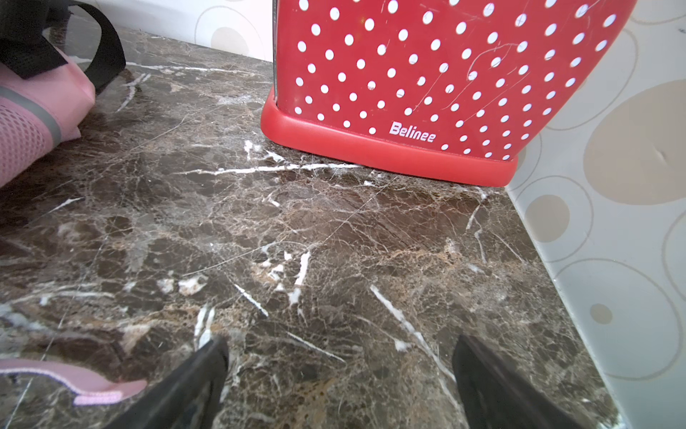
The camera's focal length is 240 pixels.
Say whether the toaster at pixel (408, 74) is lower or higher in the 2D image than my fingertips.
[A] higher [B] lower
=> [A]
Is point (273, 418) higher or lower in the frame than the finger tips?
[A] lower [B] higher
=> [A]
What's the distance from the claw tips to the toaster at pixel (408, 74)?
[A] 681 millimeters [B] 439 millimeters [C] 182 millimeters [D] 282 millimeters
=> [C]
